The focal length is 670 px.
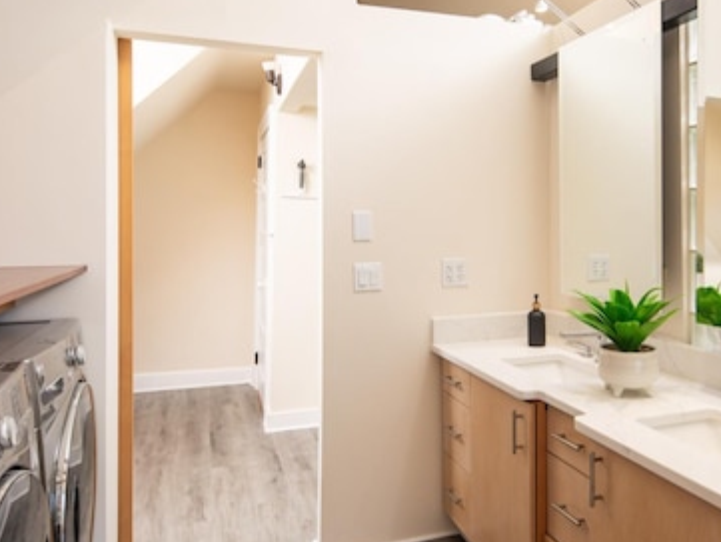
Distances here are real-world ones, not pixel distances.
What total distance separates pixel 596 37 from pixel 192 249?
421 centimetres

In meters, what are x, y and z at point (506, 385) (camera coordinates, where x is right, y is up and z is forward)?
(0.45, -0.35, 1.98)

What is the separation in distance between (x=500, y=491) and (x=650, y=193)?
1093 millimetres

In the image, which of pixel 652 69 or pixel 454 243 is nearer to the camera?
pixel 652 69

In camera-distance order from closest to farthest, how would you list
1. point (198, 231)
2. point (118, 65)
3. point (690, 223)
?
point (690, 223), point (118, 65), point (198, 231)

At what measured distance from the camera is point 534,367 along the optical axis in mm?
2422

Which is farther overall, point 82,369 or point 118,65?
point 118,65

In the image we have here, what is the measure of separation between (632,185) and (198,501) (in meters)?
2.41

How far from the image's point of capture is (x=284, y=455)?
3898 millimetres

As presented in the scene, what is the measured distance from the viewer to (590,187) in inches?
96.7

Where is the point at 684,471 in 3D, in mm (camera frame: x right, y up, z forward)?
(615, -380, 1189)

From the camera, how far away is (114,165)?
7.82ft

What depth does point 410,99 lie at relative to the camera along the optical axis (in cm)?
263

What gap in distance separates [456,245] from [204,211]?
3.65m

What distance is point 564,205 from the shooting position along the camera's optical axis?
2.61 meters

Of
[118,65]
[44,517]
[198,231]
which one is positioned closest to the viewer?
[44,517]

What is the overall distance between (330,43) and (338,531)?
183 centimetres

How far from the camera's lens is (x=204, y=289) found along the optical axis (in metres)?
5.89

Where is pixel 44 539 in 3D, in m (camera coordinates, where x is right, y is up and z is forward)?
(-0.57, -0.50, 1.30)

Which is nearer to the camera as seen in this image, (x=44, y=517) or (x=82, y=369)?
(x=44, y=517)

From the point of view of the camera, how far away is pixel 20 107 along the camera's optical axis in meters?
2.23

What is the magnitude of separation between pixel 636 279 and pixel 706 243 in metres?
0.32

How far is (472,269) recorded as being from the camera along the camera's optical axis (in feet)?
8.87
